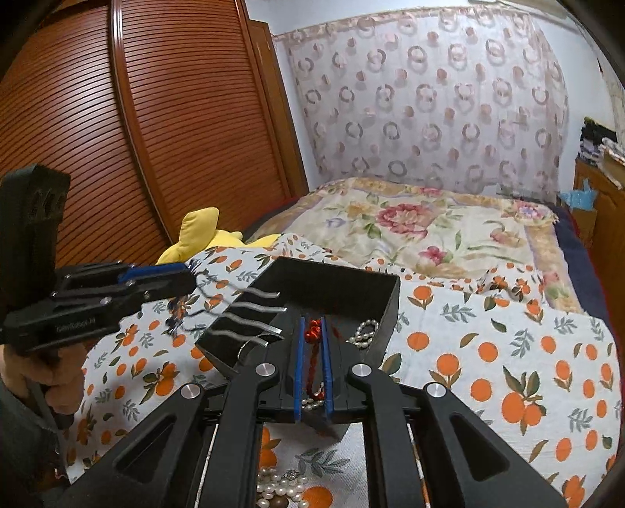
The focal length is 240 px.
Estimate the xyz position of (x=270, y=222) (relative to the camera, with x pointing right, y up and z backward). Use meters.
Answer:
(-0.185, 0.187, -1.071)

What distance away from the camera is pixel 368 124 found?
1.698m

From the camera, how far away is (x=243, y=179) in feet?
3.437

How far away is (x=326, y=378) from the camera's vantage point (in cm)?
7.7

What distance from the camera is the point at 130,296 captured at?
114 mm

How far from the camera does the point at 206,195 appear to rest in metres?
0.896

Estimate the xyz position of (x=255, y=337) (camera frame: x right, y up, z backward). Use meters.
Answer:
(-0.056, -0.074, -0.230)

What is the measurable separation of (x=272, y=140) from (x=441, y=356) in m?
1.256

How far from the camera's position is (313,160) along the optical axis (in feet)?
7.153

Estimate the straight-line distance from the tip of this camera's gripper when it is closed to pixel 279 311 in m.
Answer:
0.137

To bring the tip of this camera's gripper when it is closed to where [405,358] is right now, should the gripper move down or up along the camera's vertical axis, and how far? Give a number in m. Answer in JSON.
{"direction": "down", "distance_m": 0.046}

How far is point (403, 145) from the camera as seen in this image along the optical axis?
5.439ft

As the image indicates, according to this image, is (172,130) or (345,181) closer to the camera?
(172,130)

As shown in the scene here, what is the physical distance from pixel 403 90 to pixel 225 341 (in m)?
1.976

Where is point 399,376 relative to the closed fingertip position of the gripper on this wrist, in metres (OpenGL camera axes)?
(0.071, -0.056, -0.044)

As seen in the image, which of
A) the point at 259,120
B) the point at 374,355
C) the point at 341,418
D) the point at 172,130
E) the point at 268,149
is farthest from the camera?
the point at 268,149

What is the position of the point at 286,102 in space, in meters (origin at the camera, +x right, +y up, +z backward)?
(-0.221, 1.441, -1.791)

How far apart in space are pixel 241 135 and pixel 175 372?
1.070 m

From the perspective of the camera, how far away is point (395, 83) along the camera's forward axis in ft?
4.492

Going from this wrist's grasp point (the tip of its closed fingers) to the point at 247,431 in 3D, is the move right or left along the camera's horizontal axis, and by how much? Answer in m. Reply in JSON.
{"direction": "left", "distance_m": 0.018}

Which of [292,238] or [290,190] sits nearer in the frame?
[292,238]

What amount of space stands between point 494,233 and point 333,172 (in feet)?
5.502

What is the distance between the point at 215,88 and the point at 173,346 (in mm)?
1053

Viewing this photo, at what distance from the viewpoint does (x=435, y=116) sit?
4.512 ft

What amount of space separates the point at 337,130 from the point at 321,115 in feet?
0.662

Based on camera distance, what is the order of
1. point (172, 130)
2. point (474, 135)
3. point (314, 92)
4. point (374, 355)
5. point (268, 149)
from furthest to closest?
point (314, 92), point (474, 135), point (268, 149), point (172, 130), point (374, 355)

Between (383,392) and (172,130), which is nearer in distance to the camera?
(383,392)
